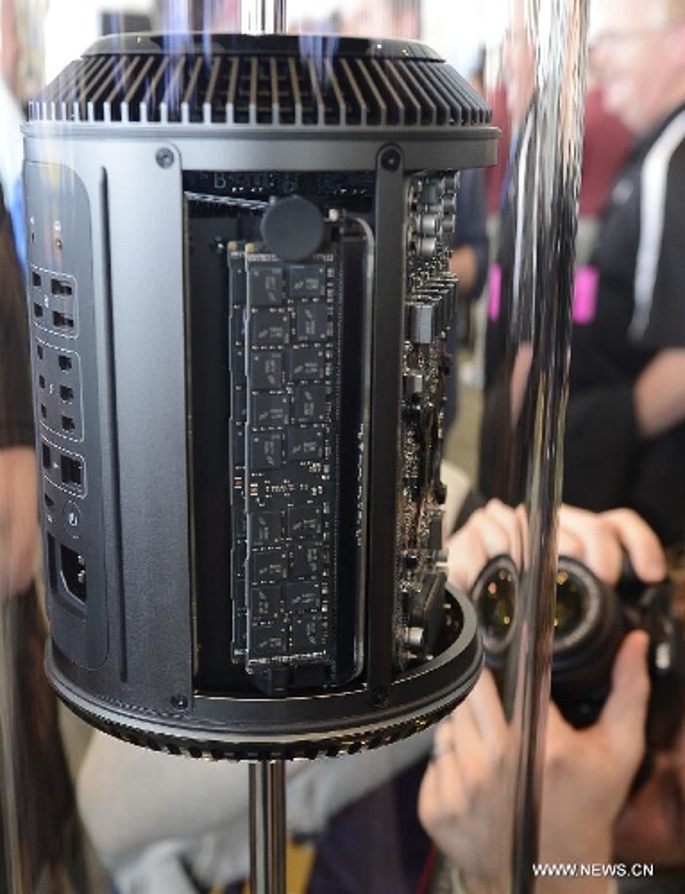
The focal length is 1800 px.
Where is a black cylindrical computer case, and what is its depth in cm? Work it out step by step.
Location: (251, 388)
Opposite edges: (245, 40), (256, 759)
Apparent size = √((256 − 245)² + (759 − 40)²) = 719 px
True size ≈ 25.0 cm
Distance from the camera = focal length × true size / apparent size = 1800 × 25.0 / 719 = 62.6 cm
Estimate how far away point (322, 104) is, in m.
0.604
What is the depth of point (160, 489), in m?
0.624
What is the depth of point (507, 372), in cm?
75.2
